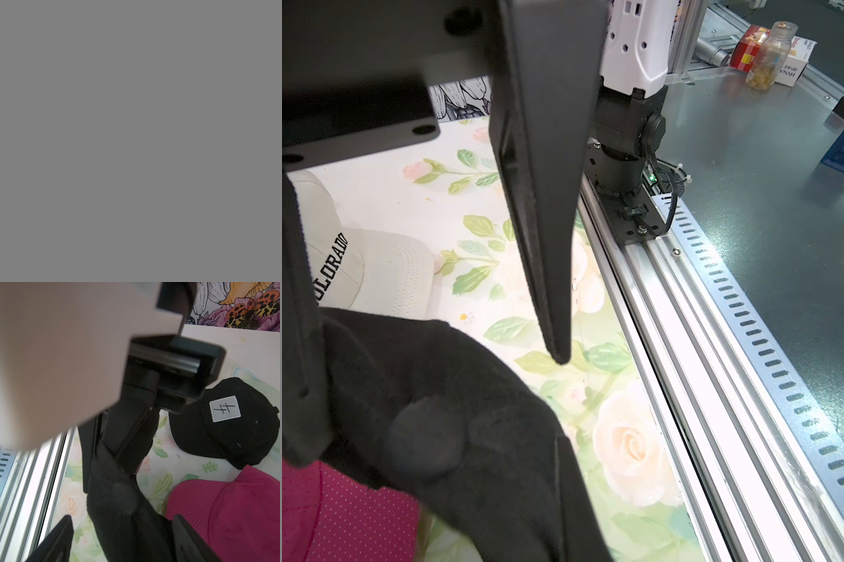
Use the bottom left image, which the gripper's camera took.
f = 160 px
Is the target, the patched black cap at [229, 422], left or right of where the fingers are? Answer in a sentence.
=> Compared with the jaws, the patched black cap at [229, 422] is off to the right.
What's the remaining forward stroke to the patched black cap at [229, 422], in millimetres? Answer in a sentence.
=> Ignoring sideways offset, the patched black cap at [229, 422] is ahead of the fingertips along the gripper's axis by 228 millimetres.
